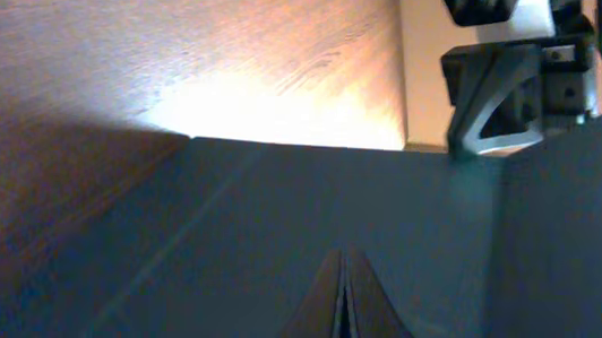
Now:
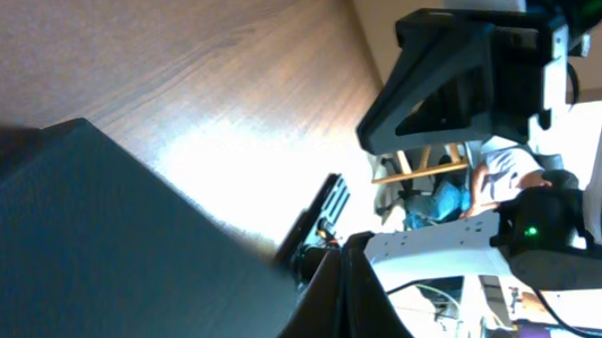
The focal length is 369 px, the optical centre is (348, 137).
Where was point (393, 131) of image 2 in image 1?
moved
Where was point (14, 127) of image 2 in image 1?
[174, 132]
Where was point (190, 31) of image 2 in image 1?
[300, 49]
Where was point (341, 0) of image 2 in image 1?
[395, 31]
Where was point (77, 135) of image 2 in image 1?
[259, 158]
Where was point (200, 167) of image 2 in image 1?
hidden
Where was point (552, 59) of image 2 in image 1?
moved
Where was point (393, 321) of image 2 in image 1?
on the gripper
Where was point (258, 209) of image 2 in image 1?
hidden
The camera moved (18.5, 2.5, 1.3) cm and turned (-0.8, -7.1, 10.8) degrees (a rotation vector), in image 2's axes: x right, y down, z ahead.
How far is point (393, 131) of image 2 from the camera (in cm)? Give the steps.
In image 1: it moved, so can't triangulate
Estimated depth ≈ 19.1 cm
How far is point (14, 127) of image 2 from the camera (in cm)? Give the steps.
In image 1: (174, 132)
Lens distortion: small
Corrected for the turn = (174, 132) rotated by (0.8, 7.1, -10.8) degrees = (228, 154)
Disparity in x = 228 - 14 = 214 px
Pixels from centre = 228 - 348 = -120 px
Depth = (focal length · move right - pixels from centre · move ahead) / disparity = (369 · 18.5 - (-120) · 1.3) / 214 = (6826.5 - (-156)) / 214 = 6982.5 / 214 = 32.6 cm
